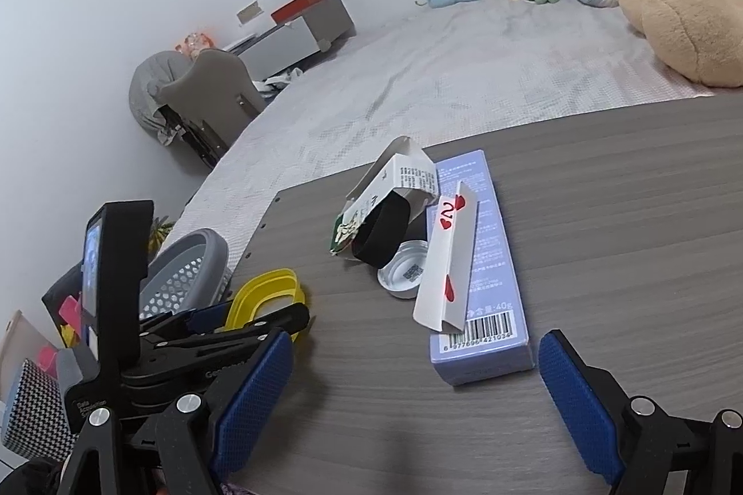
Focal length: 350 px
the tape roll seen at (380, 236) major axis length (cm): 4.7
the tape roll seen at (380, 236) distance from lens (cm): 20.6
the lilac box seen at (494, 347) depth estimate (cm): 13.9
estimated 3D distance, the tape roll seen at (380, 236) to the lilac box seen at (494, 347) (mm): 97
